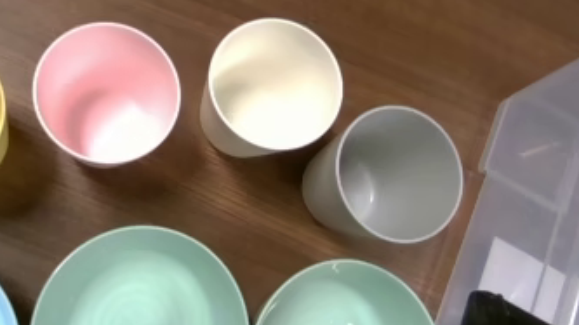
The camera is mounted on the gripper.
further back: the spot at x=494, y=172 or the spot at x=284, y=23 - the spot at x=494, y=172
distance from camera to the spot at x=54, y=287 - 303mm
the spot at x=99, y=77 depth - 334mm
the spot at x=58, y=317 z distance from camera - 323mm
